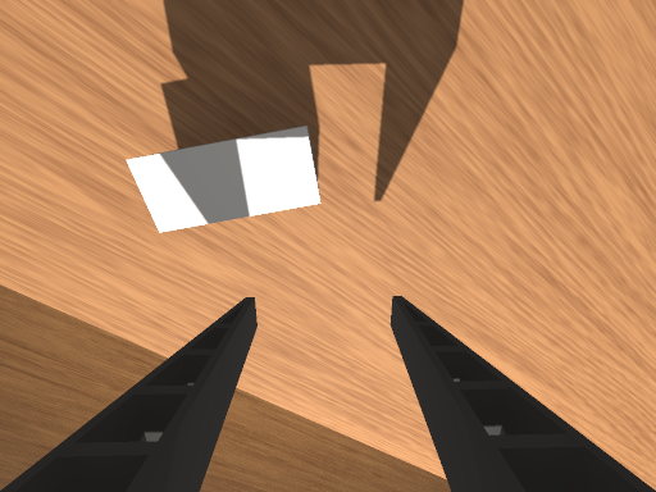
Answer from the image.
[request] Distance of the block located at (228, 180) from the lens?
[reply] Its depth is about 125 mm.
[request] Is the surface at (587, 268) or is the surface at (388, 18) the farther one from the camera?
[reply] My answer is the surface at (587, 268).
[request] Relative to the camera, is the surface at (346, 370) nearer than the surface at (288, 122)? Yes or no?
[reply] no
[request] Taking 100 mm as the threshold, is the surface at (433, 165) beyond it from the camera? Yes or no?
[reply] yes
